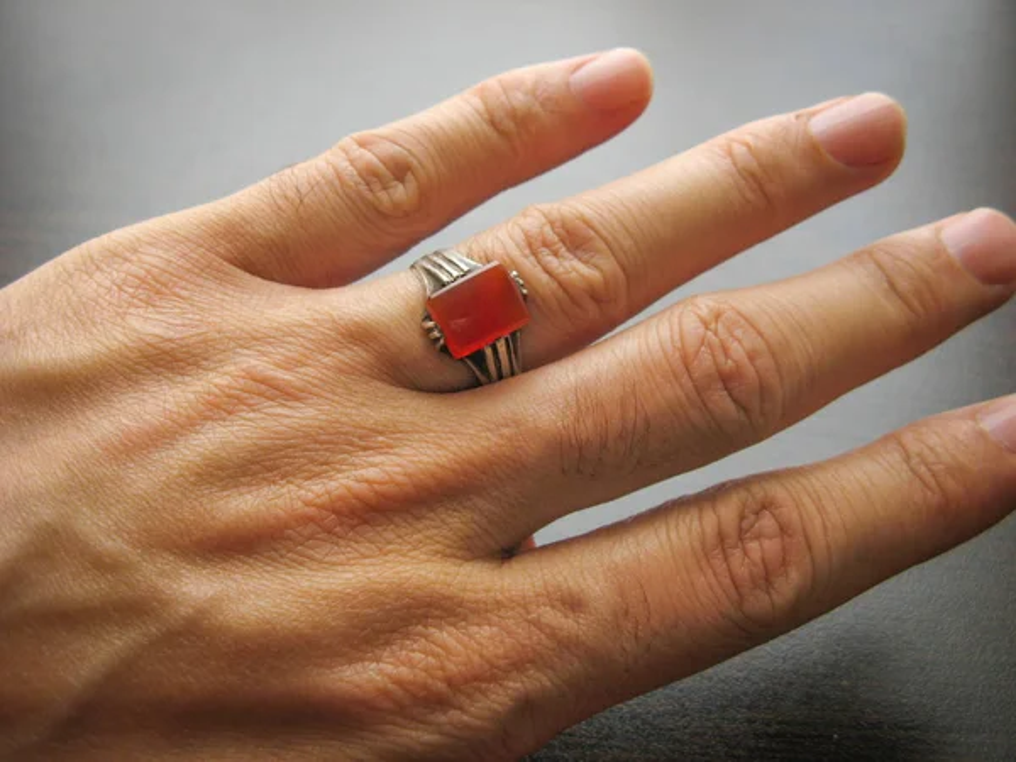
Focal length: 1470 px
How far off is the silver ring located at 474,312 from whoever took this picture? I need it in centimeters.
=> 20.6 centimeters
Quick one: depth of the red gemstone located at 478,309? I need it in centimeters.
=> 20.6 centimeters
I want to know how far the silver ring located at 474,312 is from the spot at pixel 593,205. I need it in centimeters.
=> 2.6 centimeters
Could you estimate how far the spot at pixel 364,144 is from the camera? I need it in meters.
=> 0.225 meters
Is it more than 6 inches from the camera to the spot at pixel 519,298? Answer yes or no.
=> yes
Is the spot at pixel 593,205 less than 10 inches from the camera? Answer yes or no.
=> yes
